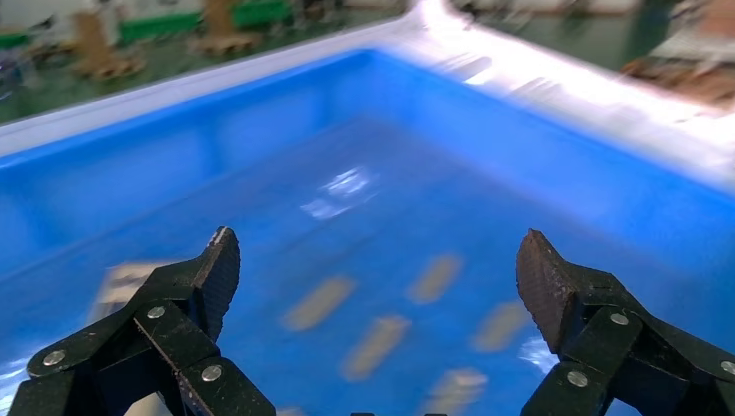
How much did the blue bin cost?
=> Can't tell from the photo.
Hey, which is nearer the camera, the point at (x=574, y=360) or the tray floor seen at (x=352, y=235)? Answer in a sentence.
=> That would be the point at (x=574, y=360).
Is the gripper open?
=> Yes, its two fingers are spread apart.
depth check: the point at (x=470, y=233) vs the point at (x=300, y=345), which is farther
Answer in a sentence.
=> The point at (x=470, y=233) is the farther one.
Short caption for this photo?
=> Black gripper over a blue bin
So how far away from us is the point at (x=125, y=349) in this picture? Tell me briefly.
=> Roughly 0.102 m.
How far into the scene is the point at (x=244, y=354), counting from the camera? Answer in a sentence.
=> It's about 0.239 m away.
